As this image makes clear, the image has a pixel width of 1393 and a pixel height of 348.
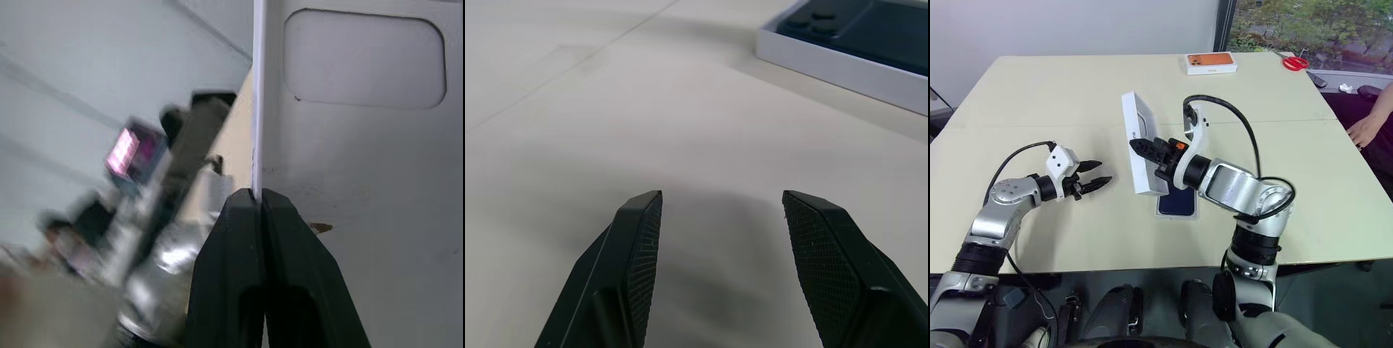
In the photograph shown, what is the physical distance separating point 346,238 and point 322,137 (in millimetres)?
40

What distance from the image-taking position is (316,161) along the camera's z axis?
0.110 meters

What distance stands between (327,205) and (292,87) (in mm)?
48

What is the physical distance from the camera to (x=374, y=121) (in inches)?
4.48

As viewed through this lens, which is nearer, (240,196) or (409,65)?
(240,196)

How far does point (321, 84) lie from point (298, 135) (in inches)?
0.94

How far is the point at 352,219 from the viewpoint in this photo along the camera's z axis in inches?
4.27

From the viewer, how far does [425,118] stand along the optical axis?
11.6 centimetres

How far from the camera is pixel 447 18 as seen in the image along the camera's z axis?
124 millimetres

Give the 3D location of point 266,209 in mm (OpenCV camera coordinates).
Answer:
(11, 10, 78)

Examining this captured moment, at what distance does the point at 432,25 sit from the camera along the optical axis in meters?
0.124

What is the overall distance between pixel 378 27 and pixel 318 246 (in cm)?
10.4

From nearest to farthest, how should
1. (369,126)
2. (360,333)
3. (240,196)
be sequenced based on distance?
1. (360,333)
2. (240,196)
3. (369,126)

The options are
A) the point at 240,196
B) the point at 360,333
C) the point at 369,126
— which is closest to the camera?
the point at 360,333

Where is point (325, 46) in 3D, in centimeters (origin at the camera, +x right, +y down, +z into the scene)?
(4.0, -5.2, 11.6)

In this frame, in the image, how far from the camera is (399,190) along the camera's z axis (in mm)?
113

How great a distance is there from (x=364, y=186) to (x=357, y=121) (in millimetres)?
26

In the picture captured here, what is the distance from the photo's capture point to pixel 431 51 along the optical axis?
0.121 metres

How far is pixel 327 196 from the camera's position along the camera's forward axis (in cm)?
10.9

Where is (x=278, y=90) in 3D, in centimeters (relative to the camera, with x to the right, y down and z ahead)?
(2.0, -3.3, 11.3)

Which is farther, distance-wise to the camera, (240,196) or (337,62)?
(337,62)

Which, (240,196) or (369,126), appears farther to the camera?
(369,126)

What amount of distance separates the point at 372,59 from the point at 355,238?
73 mm
